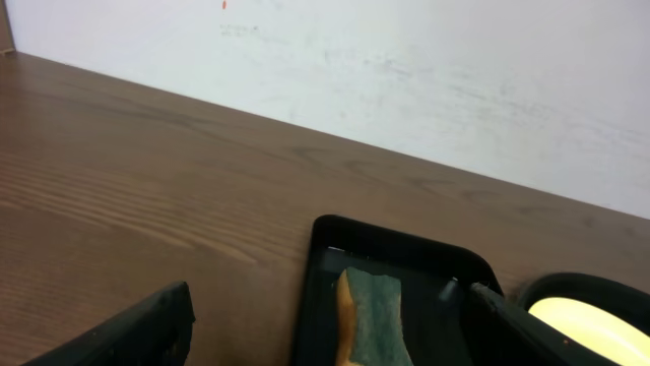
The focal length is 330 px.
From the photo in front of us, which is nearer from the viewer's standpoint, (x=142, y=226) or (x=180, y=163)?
(x=142, y=226)

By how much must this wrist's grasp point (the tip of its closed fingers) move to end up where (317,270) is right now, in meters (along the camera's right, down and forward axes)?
(-0.007, 0.051, 0.227)

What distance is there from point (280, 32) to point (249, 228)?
32.3 cm

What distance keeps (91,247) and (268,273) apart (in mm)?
150

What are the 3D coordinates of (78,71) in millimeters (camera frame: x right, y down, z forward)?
(-403, -183, 532)

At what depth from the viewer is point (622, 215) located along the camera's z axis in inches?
25.50

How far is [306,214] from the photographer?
39.4 centimetres

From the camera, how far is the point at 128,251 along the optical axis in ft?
0.925

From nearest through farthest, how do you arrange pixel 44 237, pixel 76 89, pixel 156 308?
1. pixel 156 308
2. pixel 44 237
3. pixel 76 89

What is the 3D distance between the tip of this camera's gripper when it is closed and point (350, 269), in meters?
0.205

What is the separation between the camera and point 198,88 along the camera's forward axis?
558 mm

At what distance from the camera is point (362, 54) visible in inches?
20.38

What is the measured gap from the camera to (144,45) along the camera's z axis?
526 millimetres

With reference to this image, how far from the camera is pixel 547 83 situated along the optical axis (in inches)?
20.79

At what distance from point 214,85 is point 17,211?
340 mm

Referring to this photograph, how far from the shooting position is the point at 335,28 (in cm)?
50.1

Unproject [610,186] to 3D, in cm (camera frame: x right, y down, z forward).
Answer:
(54.7, 0.5, 62.6)

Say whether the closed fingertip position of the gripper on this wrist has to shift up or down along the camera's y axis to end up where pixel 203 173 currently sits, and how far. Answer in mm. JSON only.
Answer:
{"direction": "up", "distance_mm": 47}

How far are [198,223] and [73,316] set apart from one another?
0.127 m

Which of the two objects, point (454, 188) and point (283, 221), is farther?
point (454, 188)

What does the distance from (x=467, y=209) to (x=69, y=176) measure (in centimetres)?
51.9

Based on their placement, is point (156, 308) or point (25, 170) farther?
point (25, 170)

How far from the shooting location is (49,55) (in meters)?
0.542

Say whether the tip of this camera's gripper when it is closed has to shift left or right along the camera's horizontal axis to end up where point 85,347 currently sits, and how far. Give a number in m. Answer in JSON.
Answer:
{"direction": "left", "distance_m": 0.043}

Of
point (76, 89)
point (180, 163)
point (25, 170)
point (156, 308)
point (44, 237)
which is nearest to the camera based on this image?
point (156, 308)

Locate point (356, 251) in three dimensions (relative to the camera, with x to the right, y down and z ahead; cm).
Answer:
(3.3, 7.2, 35.4)

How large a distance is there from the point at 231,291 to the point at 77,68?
19.99 inches
